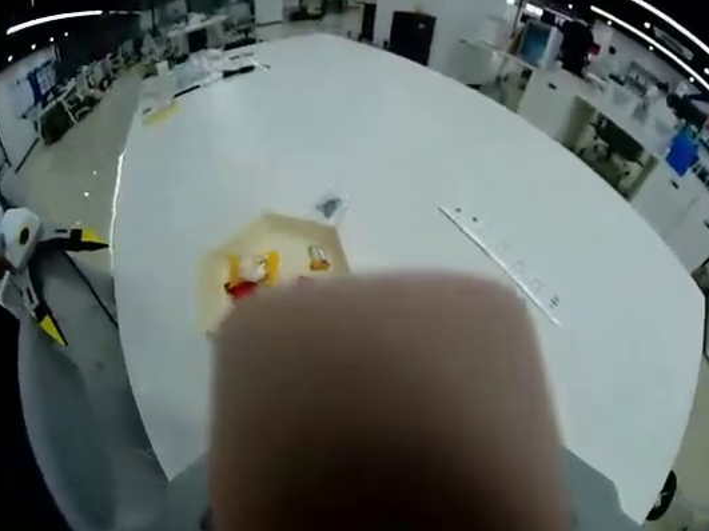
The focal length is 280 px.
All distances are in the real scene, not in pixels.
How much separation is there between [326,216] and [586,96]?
216.4 centimetres

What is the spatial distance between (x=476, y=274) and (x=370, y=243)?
0.537 feet

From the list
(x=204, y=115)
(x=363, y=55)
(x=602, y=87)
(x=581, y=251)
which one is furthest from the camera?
(x=602, y=87)

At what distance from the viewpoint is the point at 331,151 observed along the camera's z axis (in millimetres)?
550

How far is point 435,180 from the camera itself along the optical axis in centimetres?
51.0

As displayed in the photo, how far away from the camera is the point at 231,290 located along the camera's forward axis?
34.5 cm

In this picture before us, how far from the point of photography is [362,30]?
263.8 centimetres

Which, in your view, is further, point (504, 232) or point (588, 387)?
point (504, 232)

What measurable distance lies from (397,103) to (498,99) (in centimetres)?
207.1

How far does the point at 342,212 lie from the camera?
45.0 centimetres

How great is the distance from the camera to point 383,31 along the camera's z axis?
2.35 m

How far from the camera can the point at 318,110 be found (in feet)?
2.17

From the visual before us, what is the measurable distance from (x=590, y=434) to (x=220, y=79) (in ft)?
4.74

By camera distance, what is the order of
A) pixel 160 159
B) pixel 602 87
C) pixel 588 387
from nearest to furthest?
1. pixel 588 387
2. pixel 160 159
3. pixel 602 87

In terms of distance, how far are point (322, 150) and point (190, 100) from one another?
641 mm

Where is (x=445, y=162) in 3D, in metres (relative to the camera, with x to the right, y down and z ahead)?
(0.189, -0.218, 0.547)

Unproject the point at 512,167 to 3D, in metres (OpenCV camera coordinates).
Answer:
(0.365, -0.228, 0.558)

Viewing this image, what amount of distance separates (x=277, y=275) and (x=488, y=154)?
544 millimetres

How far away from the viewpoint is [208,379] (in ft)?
0.97

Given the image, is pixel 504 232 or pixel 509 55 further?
pixel 509 55

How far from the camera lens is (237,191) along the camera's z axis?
0.48 metres

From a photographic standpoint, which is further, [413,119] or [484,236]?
[413,119]

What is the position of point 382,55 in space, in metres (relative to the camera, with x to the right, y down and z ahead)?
(0.104, -0.966, 1.038)
